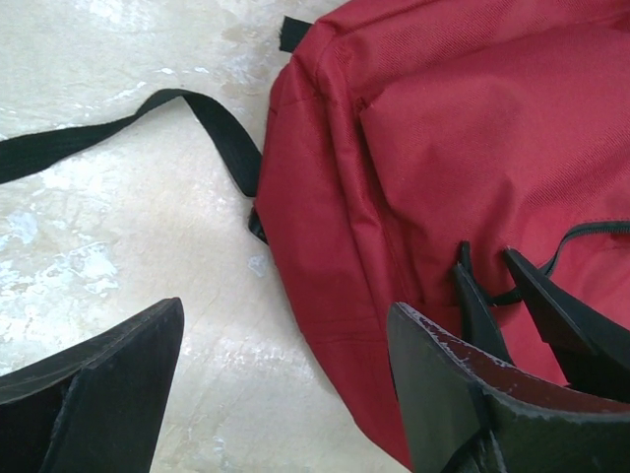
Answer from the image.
Checking the surface at column 378, row 19 against the surface at column 414, row 363, the farther from the camera turns out to be the surface at column 378, row 19.
The camera depth at the surface at column 570, row 228 is 28.3 centimetres.
The camera's distance to the surface at column 537, row 302 is greater than its distance to the surface at column 587, row 362 by 3.4 centimetres.
The distance from the camera to the surface at column 312, row 347 is 31.4 centimetres.
